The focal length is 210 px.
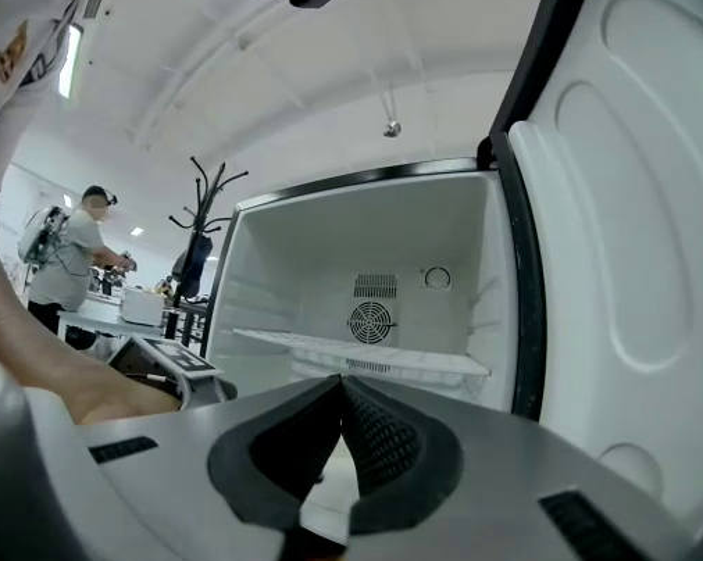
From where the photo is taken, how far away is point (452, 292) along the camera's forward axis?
37.8cm

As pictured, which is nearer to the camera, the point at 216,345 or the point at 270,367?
the point at 216,345

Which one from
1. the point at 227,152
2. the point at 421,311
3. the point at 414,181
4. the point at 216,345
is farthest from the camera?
the point at 227,152

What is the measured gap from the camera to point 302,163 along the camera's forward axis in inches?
135.75

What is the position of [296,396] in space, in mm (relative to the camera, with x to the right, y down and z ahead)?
(-22, 49, 80)

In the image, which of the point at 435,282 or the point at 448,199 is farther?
the point at 435,282

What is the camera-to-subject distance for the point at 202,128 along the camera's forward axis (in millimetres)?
2550

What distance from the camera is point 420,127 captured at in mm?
2641

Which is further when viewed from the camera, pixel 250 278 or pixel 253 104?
pixel 253 104

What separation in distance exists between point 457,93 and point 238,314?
136.42 inches

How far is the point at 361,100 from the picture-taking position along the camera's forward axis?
234.0cm

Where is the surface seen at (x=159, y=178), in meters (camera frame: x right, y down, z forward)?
(-3.927, -2.071, 3.064)

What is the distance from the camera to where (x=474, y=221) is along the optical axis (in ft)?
0.906

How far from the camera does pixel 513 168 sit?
14.4 centimetres

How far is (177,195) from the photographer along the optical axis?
11.801 ft

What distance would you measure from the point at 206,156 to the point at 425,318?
4.695 metres

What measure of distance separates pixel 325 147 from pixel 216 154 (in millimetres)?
2136

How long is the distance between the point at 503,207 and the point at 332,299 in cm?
36.5

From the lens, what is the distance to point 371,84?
211.0cm

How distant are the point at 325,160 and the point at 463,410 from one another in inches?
157.28

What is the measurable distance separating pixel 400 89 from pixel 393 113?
0.360 m

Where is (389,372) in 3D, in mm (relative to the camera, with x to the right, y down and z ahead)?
(74, 176, 384)

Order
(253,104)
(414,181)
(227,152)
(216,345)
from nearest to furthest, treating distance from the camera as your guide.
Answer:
(414,181), (216,345), (253,104), (227,152)
